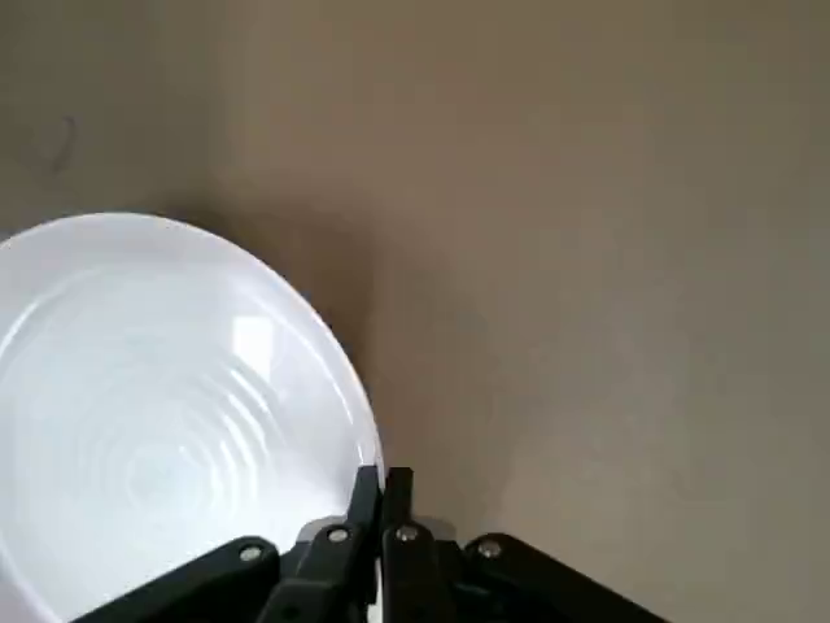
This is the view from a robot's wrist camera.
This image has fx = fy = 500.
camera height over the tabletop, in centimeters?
The camera is at 19.2cm.

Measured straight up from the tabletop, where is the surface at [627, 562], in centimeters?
It's 0.0cm up.

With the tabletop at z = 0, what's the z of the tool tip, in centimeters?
The drop is 4.5cm.

